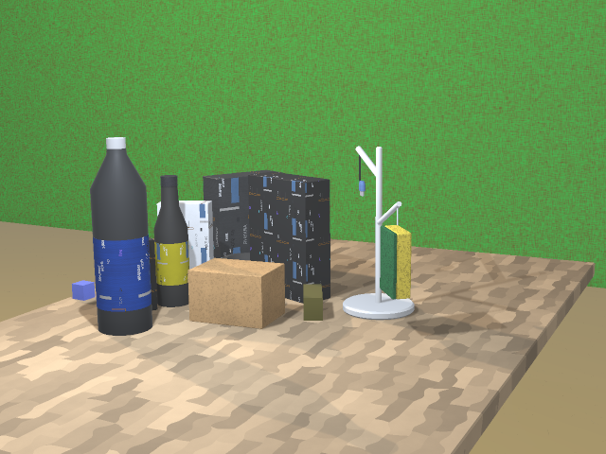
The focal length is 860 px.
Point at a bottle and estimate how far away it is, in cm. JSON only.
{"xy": [171, 248], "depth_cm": 150.9}
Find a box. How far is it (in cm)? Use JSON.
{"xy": [292, 228], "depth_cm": 153.7}
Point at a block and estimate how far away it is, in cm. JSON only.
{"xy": [83, 290], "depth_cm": 157.6}
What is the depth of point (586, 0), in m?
4.097
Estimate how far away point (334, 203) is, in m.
4.943
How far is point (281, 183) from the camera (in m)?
1.542
